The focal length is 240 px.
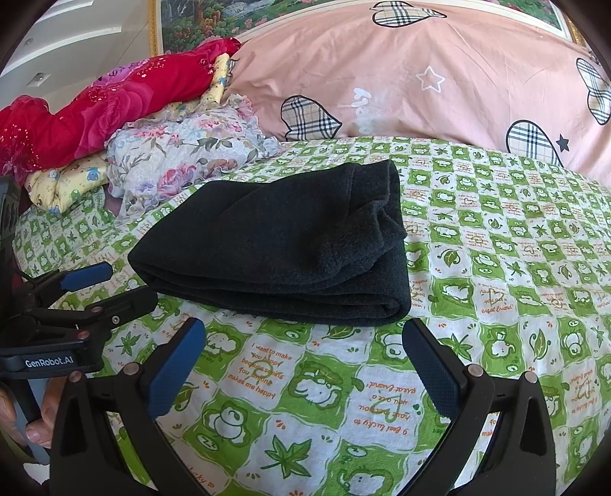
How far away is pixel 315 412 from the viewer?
0.108 meters

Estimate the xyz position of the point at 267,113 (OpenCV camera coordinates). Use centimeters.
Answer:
(-10.4, -40.2, 59.3)

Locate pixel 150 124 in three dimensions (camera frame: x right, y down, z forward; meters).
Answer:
(-0.374, -0.312, 0.424)

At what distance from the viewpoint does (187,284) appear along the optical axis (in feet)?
0.568

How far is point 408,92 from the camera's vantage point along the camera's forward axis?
0.373m

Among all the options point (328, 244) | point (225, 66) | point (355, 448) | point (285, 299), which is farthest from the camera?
point (225, 66)

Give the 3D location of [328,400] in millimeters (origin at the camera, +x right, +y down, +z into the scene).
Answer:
(14, 84, 113)

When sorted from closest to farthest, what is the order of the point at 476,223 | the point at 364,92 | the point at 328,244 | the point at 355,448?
1. the point at 355,448
2. the point at 328,244
3. the point at 476,223
4. the point at 364,92

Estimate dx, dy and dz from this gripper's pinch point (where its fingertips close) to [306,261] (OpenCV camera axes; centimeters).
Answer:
(0.1, -3.0, 2.0)

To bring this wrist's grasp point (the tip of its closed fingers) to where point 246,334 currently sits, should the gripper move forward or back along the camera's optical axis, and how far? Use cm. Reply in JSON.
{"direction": "forward", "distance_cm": 3.2}

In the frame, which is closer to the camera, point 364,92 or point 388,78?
point 388,78

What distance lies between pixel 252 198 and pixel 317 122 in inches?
16.27

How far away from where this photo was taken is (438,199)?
29.4cm

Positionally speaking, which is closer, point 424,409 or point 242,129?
point 424,409

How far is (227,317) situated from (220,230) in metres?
0.072

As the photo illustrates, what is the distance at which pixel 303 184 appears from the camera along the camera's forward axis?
19.4cm

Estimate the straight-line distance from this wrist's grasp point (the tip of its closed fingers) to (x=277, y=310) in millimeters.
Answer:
41

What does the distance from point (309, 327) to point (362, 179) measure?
4.64 inches

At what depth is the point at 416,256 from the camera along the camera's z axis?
0.206 metres

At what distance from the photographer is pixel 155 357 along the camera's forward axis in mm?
69

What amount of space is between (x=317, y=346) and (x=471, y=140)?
19.68 inches

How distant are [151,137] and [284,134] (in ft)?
1.158

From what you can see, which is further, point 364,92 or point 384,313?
point 364,92

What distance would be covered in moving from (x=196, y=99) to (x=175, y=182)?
354 mm

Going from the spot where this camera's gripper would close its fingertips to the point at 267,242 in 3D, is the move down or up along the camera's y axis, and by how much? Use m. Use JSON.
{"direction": "up", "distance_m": 0.043}

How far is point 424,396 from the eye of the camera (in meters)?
0.103

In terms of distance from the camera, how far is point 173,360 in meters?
0.073
